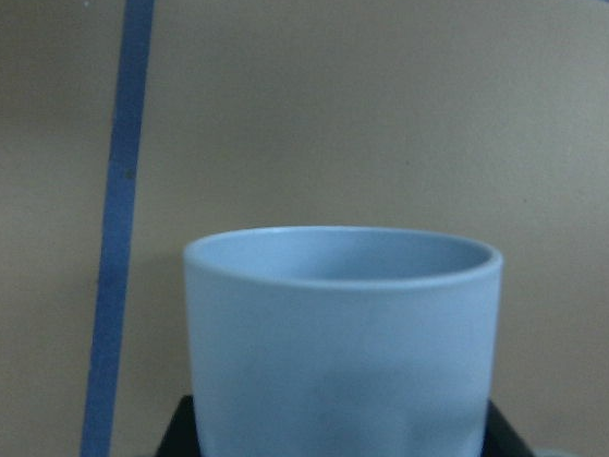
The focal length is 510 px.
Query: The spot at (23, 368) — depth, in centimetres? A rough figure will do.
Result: About 18 cm.
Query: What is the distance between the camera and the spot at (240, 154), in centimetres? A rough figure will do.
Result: Somewhere near 19 cm.
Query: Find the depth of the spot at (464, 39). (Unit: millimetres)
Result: I'd say 212 mm.
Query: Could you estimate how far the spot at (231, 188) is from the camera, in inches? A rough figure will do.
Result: About 8 in from the camera.
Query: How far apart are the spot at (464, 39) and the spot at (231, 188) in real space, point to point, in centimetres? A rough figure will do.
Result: It comes to 12 cm.
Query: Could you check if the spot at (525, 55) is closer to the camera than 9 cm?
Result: No.
